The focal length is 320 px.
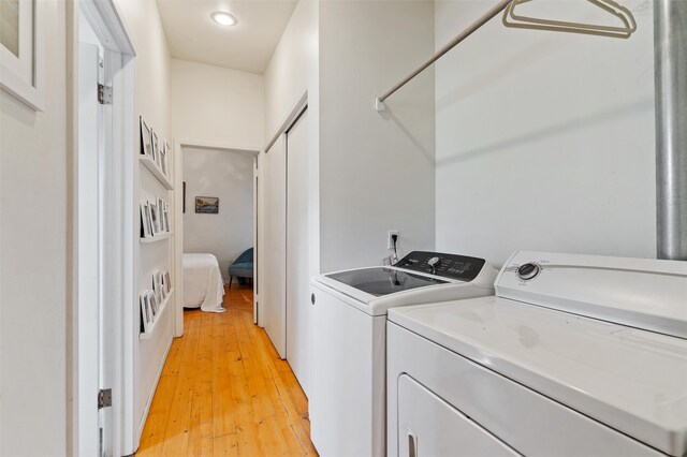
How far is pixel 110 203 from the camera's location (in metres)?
1.50

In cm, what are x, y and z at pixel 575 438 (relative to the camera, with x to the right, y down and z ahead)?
(36, 32, 49)

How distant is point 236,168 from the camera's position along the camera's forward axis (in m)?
6.57

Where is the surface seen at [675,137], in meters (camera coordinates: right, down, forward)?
(0.89, -0.24, 0.85)

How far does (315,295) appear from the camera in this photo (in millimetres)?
1527

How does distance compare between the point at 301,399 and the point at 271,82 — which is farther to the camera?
the point at 271,82

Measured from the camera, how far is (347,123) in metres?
1.68

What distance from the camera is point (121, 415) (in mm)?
1519

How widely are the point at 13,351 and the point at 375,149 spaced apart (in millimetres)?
1550

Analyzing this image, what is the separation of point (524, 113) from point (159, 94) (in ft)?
8.07

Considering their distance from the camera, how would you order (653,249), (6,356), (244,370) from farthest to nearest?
(244,370)
(653,249)
(6,356)

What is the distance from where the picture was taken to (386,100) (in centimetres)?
177

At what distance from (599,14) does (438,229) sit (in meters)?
1.13

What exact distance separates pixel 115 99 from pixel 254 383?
1.96 metres

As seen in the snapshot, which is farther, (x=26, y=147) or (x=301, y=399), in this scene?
(x=301, y=399)

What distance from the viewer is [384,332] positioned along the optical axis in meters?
1.01

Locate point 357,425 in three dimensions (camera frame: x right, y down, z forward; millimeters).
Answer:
(50, 683, 1097)

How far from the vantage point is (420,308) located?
39.7 inches

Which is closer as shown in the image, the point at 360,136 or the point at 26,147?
the point at 26,147

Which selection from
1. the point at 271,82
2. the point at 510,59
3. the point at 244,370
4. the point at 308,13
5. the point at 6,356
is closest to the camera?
the point at 6,356

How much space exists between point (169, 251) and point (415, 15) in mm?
2687

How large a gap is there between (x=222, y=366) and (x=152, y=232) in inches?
50.3

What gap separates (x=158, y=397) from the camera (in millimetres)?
2102
